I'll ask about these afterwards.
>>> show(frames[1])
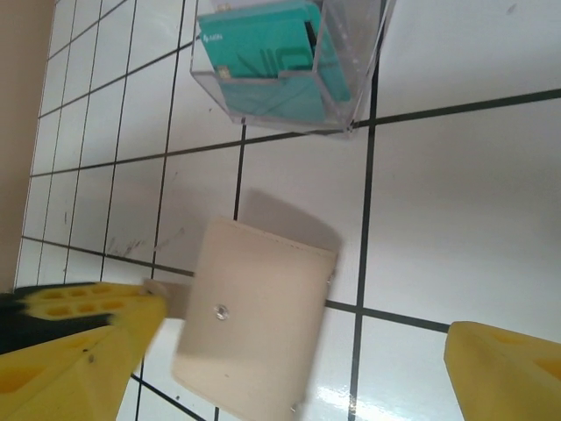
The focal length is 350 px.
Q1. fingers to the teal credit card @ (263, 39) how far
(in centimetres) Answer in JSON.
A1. {"estimate_cm": 15.4}

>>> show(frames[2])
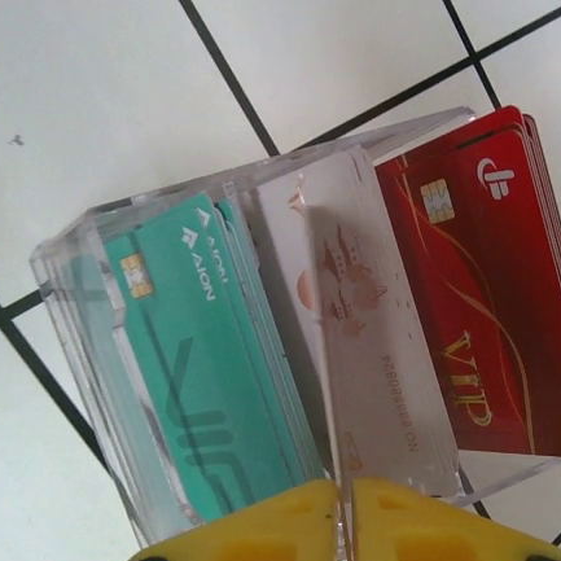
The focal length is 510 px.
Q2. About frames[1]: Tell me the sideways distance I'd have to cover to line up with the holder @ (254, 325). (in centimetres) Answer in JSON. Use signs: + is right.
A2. {"right_cm": -1.7}

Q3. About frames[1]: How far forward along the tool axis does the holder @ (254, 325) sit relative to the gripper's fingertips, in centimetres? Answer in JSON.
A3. {"estimate_cm": 7.9}

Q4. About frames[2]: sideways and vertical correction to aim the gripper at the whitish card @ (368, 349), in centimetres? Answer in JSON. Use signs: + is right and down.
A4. {"right_cm": 0.6, "down_cm": -0.8}

